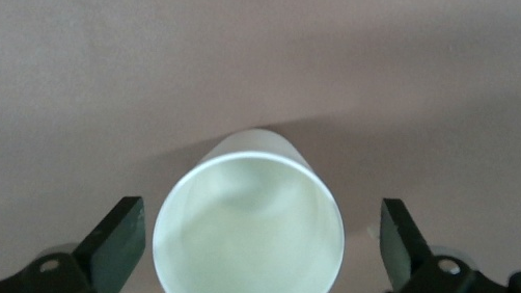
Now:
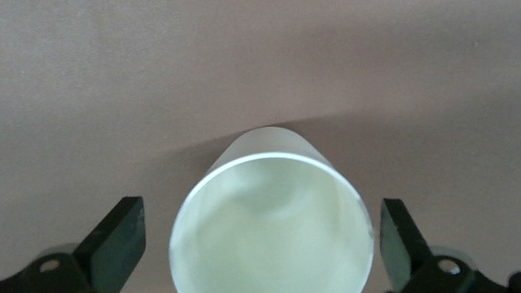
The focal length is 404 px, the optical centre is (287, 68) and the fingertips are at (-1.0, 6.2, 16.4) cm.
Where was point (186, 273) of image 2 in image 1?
[172, 272]
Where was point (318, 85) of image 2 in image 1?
[300, 89]
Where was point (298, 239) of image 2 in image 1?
[279, 236]
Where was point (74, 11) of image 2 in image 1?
[66, 21]
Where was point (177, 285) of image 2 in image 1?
[164, 283]
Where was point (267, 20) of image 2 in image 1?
[250, 27]
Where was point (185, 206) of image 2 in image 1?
[166, 205]
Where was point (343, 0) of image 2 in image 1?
[322, 7]
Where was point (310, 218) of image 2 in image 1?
[290, 216]
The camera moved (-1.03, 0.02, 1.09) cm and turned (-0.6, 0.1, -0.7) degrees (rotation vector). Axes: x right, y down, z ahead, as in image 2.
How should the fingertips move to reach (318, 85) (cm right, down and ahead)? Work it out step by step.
Match in image 1: (300, 89)
Lens distortion: small
With the camera's turn undone = (300, 89) rotated by (0.6, -0.1, 0.7) degrees = (299, 85)
Shift in x = 299 - 318 = -19 px
Pixels from centre = 299 - 287 = 12 px
Depth = (focal length * move right - pixels from centre * move ahead) / shift = (404 * (-1.03) - 12 * 1.09) / (-19) = (-416.12 - 13.08) / (-19) = -429.2 / (-19) = 22.6 cm
Right of the camera = (x - centre x) * depth / focal length = (318 - 287) * 22.6 / 404 = 1.7 cm
Down from the camera = (y - centre y) * depth / focal length = (85 - 68) * 22.6 / 404 = 1.0 cm
Offset = (right, down, depth) - fingertips = (1.7, 1.0, 22.6) - (-1.0, 6.2, 16.4) = (2.7, -5.2, 6.2) cm
If I closed now, would that point be between the fingertips? no
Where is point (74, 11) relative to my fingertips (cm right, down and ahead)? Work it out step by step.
Match in image 1: (66, 21)
Lens distortion: small
With the camera's turn undone = (66, 21) rotated by (0.6, -0.1, 0.7) degrees = (65, 14)
Shift in x = 65 - 74 = -9 px, too small to triangulate
Depth by eye ≈ 21.7 cm
Right of the camera ≈ -11.6 cm
Down from the camera ≈ -3.1 cm
Offset = (right, down, depth) - fingertips = (-11.6, -3.1, 21.7) - (-1.0, 6.2, 16.4) = (-10.6, -9.3, 5.3) cm
If I closed now, would that point be between the fingertips? no
